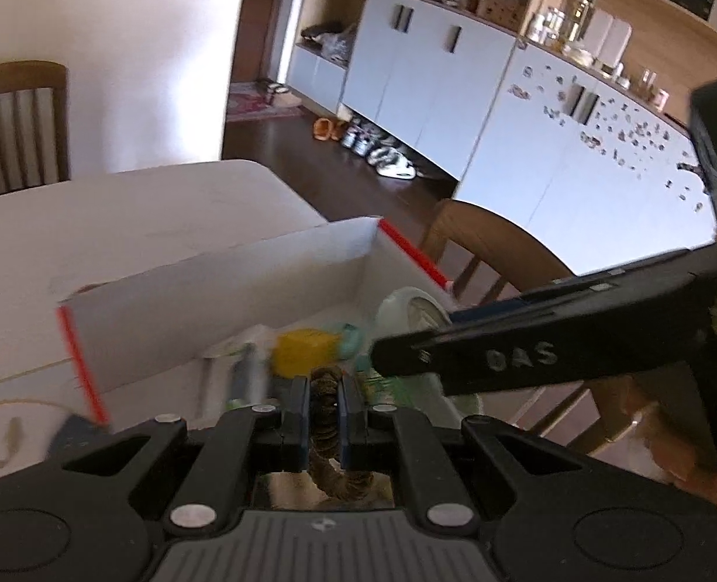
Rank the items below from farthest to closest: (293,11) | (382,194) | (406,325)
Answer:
(293,11)
(382,194)
(406,325)

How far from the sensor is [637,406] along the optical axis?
15.4cm

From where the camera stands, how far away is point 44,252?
1.258 ft

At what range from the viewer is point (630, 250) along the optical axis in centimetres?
156.6

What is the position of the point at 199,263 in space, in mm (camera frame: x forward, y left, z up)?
(293, 111, 19)

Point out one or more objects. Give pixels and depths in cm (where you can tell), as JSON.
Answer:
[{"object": "white box", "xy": [210, 291], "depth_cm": 31.6}, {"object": "brown hair tie", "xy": [327, 437]}]

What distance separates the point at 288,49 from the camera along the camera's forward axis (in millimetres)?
2742

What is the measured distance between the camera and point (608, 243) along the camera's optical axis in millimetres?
1635

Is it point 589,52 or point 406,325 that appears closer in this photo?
point 406,325

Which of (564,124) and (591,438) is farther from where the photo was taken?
(564,124)

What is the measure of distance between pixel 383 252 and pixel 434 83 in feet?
6.418

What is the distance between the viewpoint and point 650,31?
53.40 inches

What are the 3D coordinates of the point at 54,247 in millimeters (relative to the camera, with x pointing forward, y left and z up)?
(394, 331, 46)

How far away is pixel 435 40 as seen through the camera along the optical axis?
192.7 centimetres

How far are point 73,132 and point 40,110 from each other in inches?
6.69

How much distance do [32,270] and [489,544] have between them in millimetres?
476

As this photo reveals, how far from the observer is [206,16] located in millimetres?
1012

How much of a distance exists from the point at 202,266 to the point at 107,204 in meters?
0.274
